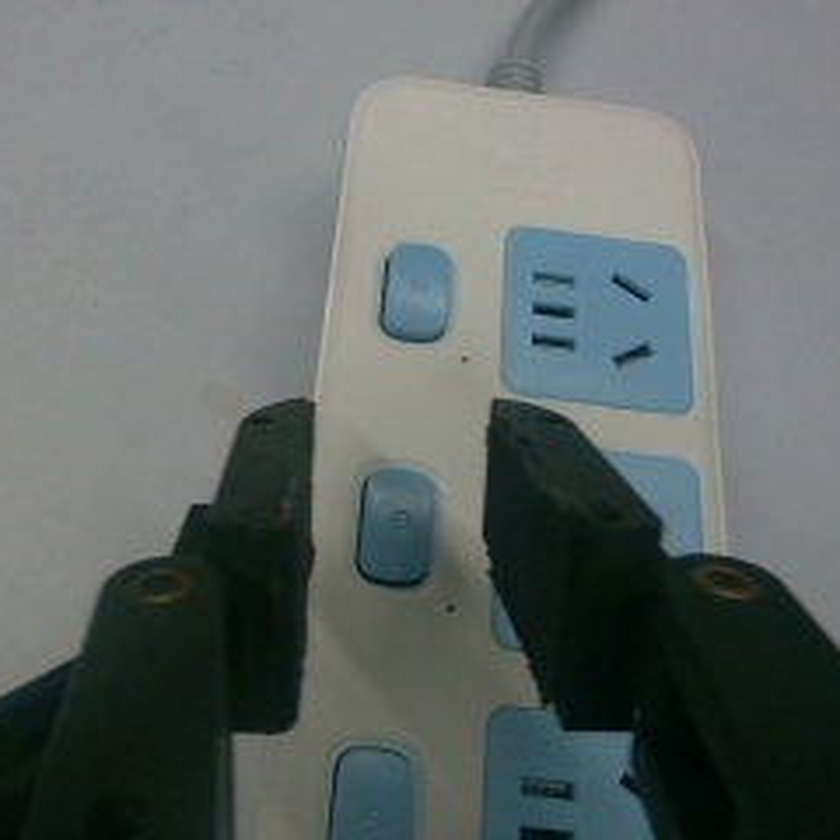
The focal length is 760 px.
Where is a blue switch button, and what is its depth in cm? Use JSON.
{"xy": [421, 271], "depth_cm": 13.6}
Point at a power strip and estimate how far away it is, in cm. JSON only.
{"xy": [519, 264], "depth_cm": 13.9}
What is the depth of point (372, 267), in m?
0.138
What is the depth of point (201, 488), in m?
0.152
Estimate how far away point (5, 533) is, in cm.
14.6
